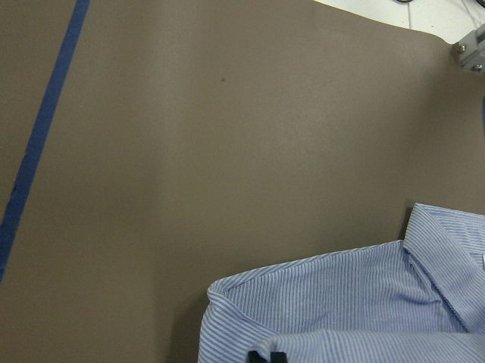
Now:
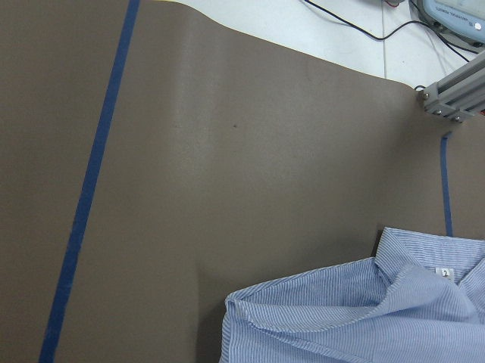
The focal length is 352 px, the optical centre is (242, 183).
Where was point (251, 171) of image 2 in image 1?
[243, 133]
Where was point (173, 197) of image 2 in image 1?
[141, 162]
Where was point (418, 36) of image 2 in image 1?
[450, 0]
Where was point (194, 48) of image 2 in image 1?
out of view
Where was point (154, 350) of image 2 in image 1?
[110, 353]
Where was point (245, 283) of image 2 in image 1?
[233, 270]
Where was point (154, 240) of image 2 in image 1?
[115, 214]
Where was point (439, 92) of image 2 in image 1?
[478, 41]
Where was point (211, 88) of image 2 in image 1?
[193, 36]
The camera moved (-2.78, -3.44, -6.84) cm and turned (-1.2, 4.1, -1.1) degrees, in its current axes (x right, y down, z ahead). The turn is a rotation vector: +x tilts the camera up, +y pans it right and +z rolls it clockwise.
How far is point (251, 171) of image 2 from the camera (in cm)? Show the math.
In image 1: (243, 133)
Lens distortion: small
Without the rotation = (243, 133) rotated by (1.2, -4.1, 1.1) degrees = (219, 125)
Shift in y = 125 - 171 = -46 px
Pixels from centre = 125 - 183 = -58 px
Depth = (focal length * move down - pixels from centre * move ahead) / shift = (352 * (-3.44) - (-58) * (-6.84)) / (-46) = (-1210.88 - 396.72) / (-46) = -1607.6 / (-46) = 34.9 cm
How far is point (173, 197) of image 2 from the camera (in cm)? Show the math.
In image 1: (141, 162)
Lens distortion: small
Without the rotation = (141, 162) rotated by (1.2, -4.1, 1.1) degrees = (113, 152)
Shift in x = 113 - 173 = -60 px
Pixels from centre = 113 - 242 = -129 px
Depth = (focal length * move right - pixels from centre * move ahead) / shift = (352 * (-2.78) - (-129) * (-6.84)) / (-60) = (-978.56 - 882.36) / (-60) = -1860.92 / (-60) = 31.0 cm
